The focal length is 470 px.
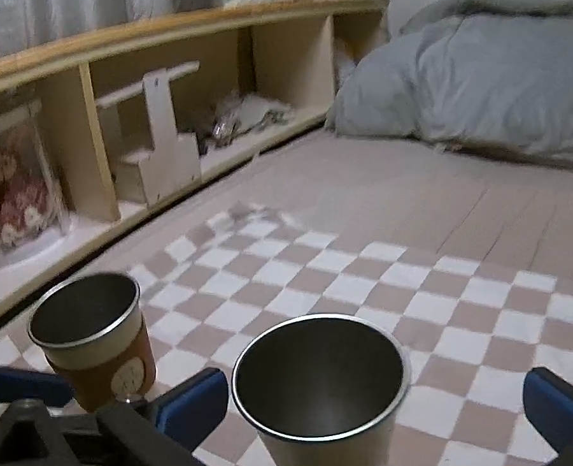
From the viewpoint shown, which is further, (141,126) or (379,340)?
(141,126)

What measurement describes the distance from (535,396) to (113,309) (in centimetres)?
29.2

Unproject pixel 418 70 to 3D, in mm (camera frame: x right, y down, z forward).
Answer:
(279, -362, 972)

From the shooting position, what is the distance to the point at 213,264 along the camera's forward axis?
51.8 cm

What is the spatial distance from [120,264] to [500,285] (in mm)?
483

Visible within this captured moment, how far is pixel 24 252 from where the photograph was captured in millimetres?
636

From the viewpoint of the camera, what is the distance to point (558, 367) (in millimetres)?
308

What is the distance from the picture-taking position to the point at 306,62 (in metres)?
1.183

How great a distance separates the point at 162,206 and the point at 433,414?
23.58 inches

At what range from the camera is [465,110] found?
2.992 ft

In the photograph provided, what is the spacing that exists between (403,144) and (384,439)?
888 mm

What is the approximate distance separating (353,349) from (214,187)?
0.661m

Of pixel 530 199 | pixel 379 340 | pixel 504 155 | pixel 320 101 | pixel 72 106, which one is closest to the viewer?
pixel 379 340

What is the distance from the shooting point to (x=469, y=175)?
85.2 centimetres

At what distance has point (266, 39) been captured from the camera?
1.222m

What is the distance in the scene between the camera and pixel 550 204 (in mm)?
721

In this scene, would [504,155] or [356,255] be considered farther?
[504,155]

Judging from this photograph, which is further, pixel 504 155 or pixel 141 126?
pixel 504 155

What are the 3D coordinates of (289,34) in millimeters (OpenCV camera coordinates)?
(-9, -519, 1173)

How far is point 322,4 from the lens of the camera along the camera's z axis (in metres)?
1.052

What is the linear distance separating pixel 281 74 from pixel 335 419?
1121 mm

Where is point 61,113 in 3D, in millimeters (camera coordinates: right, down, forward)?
(-358, -184, 664)

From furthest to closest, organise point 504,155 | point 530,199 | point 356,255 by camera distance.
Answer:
point 504,155, point 530,199, point 356,255
